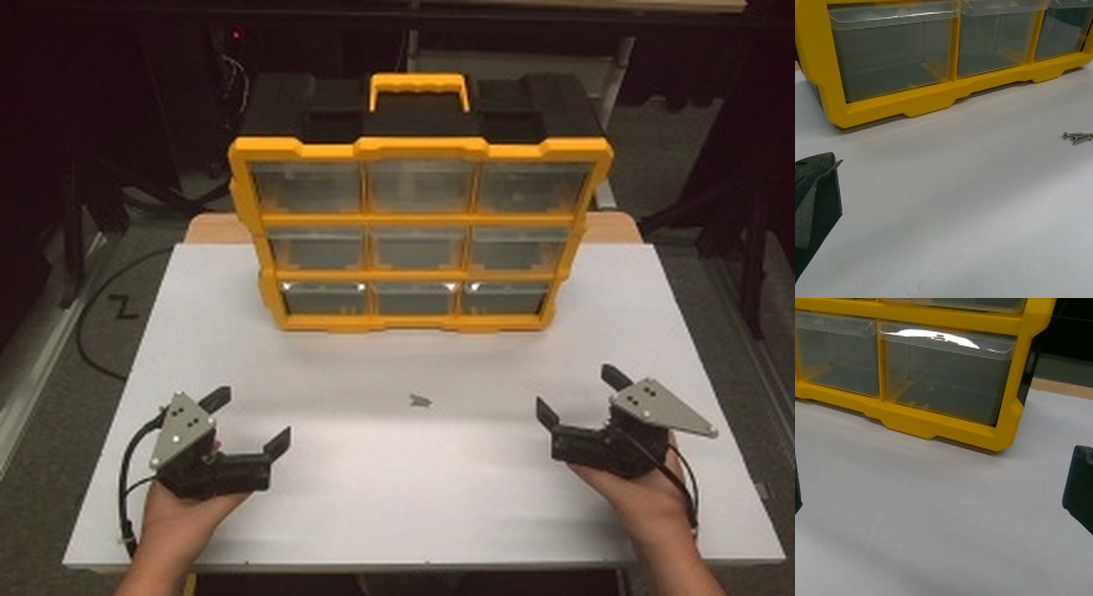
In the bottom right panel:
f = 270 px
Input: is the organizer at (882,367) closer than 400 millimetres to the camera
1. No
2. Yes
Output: 2
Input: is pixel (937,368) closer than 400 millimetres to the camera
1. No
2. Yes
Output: 2
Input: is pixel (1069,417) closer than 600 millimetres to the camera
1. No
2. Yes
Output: 2
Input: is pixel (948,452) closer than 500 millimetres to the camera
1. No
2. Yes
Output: 2
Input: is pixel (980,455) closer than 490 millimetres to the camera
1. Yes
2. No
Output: 1
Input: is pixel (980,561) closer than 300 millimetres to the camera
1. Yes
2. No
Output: 1
